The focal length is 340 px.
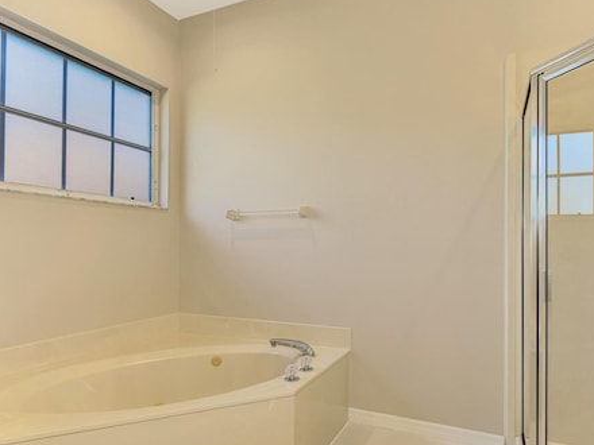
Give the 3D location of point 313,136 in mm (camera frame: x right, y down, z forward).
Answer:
(123, -528, 2182)

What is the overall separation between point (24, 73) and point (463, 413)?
2.88 meters

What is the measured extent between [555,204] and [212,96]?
2230 mm

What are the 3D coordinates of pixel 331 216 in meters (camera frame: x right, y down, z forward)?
(0.22, -0.03, 2.09)

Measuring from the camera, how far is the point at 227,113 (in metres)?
2.50

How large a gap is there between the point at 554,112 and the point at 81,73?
255 centimetres

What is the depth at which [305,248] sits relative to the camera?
7.10ft

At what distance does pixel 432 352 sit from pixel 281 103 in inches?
70.5

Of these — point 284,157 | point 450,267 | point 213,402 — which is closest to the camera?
point 213,402

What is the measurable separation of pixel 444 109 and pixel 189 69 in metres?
1.83

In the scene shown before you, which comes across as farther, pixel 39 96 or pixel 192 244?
pixel 192 244

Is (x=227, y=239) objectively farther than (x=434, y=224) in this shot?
Yes

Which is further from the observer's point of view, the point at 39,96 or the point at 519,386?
the point at 39,96

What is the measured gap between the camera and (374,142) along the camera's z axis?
2.00 m

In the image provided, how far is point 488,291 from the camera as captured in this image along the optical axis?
166 centimetres

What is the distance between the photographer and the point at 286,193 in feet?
7.39

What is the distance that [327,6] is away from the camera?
2.19 metres

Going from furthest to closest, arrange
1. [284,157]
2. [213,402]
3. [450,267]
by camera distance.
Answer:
[284,157] → [450,267] → [213,402]

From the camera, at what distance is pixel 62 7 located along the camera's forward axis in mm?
2058

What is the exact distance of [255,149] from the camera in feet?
7.80

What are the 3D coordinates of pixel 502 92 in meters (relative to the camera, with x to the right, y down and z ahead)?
(1.07, -0.67, 1.68)

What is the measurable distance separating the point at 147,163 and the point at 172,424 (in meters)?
1.85

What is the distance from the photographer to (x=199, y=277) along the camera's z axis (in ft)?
8.36
